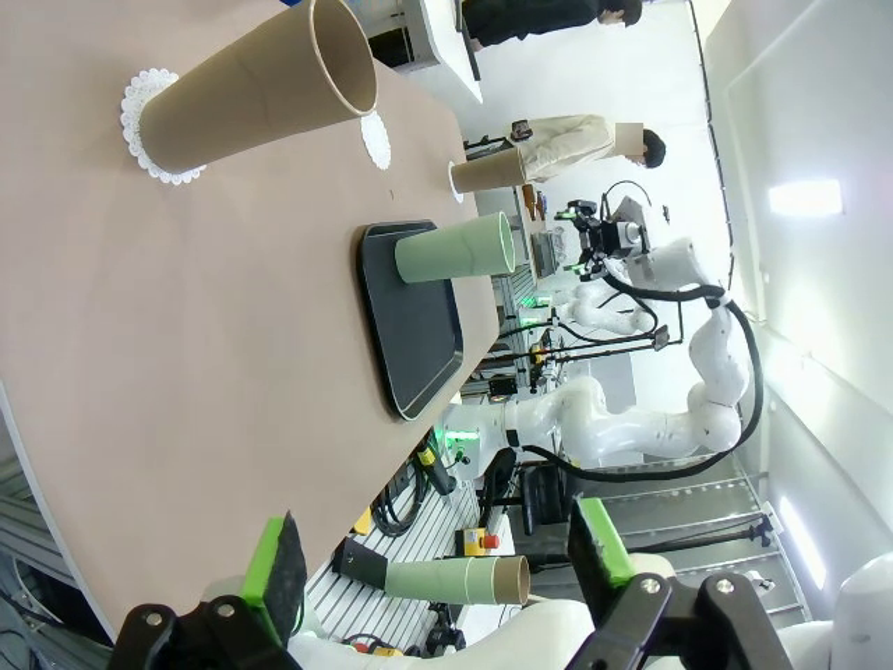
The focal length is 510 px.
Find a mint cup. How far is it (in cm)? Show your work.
Pixel: (476, 247)
Opposite edges: (451, 227), (457, 276)
Size in the image = sqrt((457 - 451)^2 + (276 - 227)^2) = 49 px
Physical size ≈ 6.8 cm
Depth = focal length * physical size / size in the image = 510 * 6.8 / 49 = 70.8 cm
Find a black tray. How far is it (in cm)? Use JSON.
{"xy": [410, 317], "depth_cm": 72.5}
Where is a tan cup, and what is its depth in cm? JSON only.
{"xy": [299, 76], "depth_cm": 24.2}
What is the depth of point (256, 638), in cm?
7.9
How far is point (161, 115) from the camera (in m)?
0.278
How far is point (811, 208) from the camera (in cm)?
268.7
